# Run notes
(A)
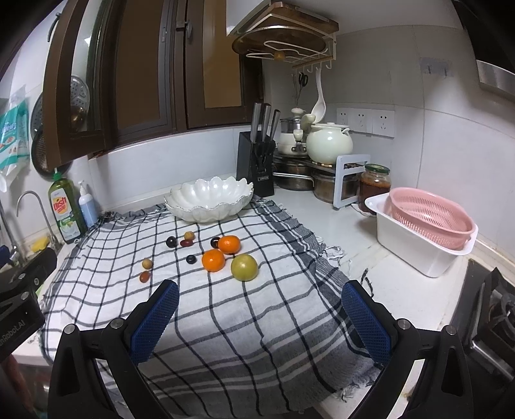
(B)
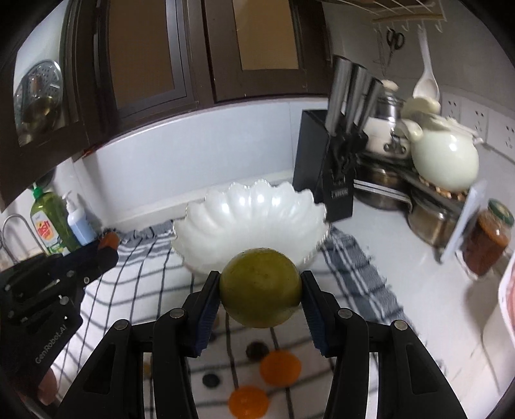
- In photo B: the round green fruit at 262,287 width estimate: 4 cm
